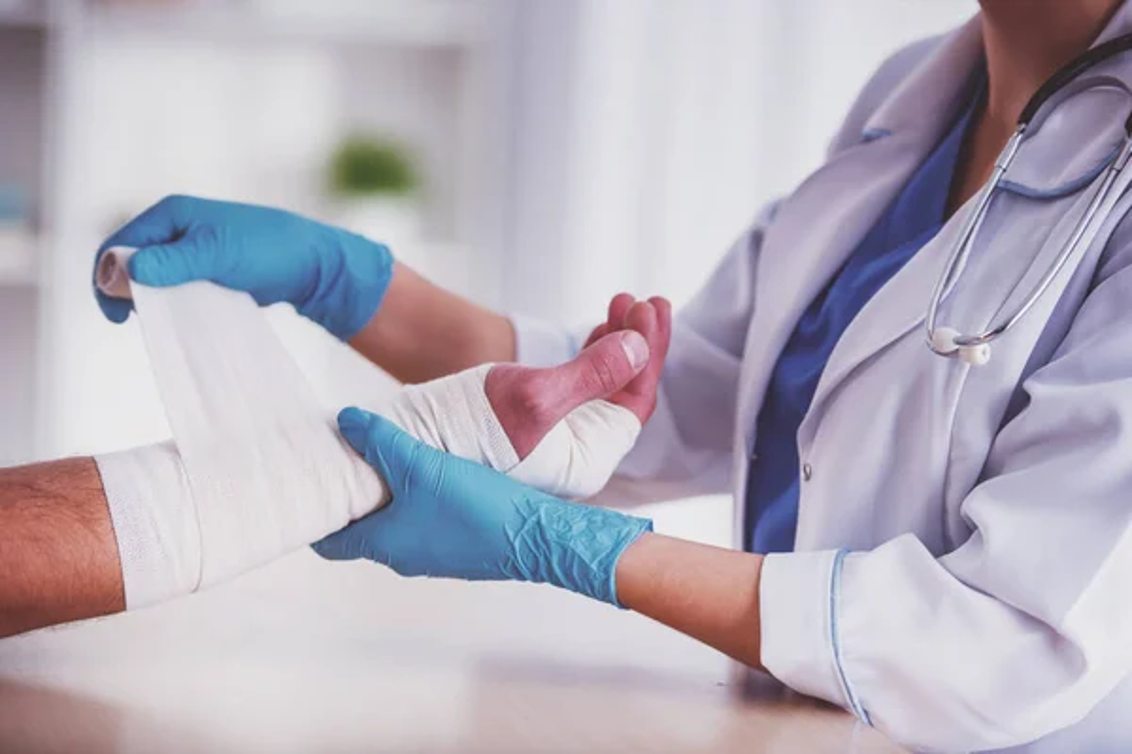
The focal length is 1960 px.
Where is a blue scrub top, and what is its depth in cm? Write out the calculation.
Position in the image: (829, 328)
Edge pixels: (746, 543), (980, 76)
Apparent span = √((980 − 746)² + (543 − 76)²) = 522 px
Physical span ≈ 37.2 cm
Distance = focal length × physical span ÷ apparent span = 1960 × 37.2 ÷ 522 = 139.7 cm
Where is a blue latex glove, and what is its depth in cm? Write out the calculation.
Position in the image: (474, 519)
Edge pixels: (342, 432), (614, 560)
Apparent span = √((614 − 342)² + (560 − 432)²) = 301 px
Physical span ≈ 18.2 cm
Distance = focal length × physical span ÷ apparent span = 1960 × 18.2 ÷ 301 = 118.5 cm
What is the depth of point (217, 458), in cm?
117.9
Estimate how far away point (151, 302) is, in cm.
129.3
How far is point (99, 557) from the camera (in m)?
1.13
